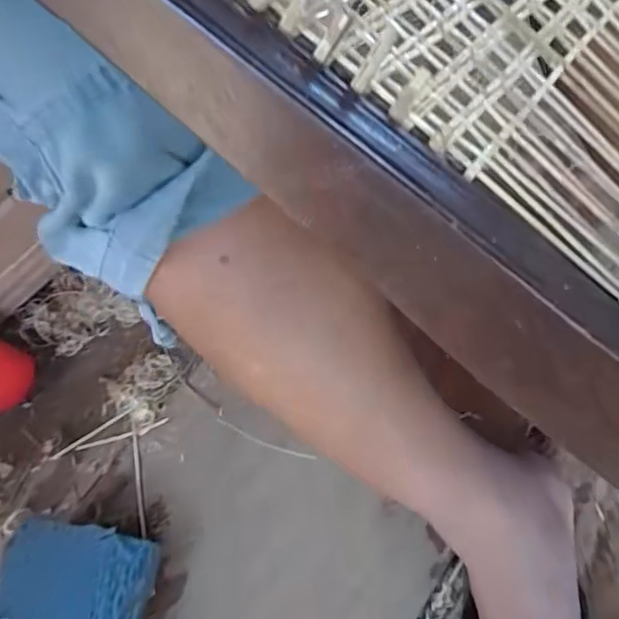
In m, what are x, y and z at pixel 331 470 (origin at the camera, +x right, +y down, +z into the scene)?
(0.019, 0.121, 0.474)

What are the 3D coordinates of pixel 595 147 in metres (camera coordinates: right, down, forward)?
(0.105, -0.059, 0.199)

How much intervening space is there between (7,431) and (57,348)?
0.248 feet

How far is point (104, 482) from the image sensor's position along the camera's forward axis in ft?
1.630

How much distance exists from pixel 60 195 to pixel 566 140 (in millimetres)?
193

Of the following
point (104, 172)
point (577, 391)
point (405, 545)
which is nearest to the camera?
point (577, 391)

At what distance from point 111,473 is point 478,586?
0.946ft

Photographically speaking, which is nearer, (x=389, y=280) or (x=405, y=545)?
(x=389, y=280)

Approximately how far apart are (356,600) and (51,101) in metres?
0.379

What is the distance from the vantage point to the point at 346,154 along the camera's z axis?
15.6 centimetres

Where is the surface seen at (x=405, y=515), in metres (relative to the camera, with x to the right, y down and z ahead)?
(0.073, 0.149, 0.453)

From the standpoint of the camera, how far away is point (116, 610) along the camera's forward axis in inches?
16.45

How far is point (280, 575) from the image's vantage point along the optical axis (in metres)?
0.456

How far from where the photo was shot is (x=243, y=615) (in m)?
0.448

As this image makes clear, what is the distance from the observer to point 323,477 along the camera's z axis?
0.473 metres

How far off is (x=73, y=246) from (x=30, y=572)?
0.262 metres

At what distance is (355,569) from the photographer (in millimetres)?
445

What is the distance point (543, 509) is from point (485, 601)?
0.067 metres

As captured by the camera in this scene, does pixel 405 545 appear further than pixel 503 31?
Yes

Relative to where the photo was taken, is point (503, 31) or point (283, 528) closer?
point (503, 31)

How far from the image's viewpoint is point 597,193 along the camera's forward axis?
0.191 meters

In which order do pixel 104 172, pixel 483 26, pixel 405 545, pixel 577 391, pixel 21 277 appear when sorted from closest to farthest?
pixel 577 391, pixel 483 26, pixel 104 172, pixel 405 545, pixel 21 277

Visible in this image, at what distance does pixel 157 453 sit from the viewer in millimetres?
496
